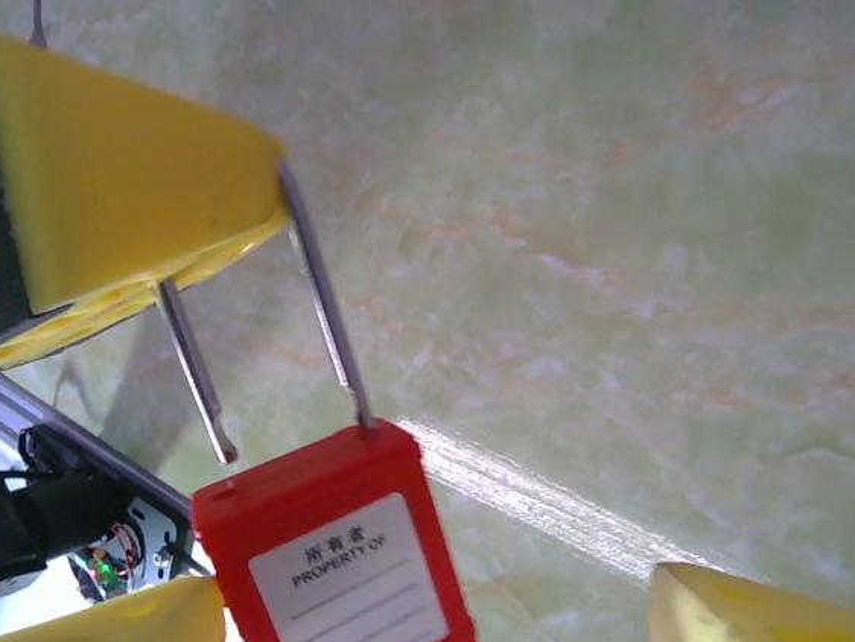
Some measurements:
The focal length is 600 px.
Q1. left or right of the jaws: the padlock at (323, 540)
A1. left

